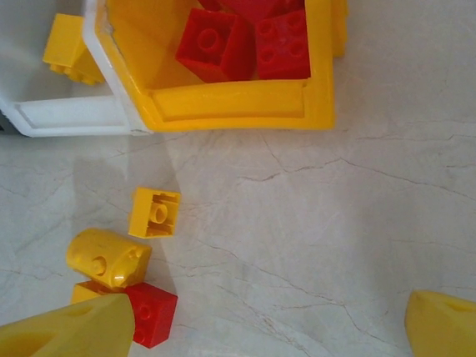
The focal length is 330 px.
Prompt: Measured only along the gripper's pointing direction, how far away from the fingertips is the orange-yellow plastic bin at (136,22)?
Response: 13.8cm.

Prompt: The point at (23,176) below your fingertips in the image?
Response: No.

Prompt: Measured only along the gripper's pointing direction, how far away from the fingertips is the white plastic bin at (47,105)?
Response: 16.1cm.

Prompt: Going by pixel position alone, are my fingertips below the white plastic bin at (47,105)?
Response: Yes.

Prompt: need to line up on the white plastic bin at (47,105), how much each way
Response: Left 15.4cm and up 2.3cm.

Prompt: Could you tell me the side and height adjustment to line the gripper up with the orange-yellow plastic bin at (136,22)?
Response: Left 7.4cm and up 7.5cm.

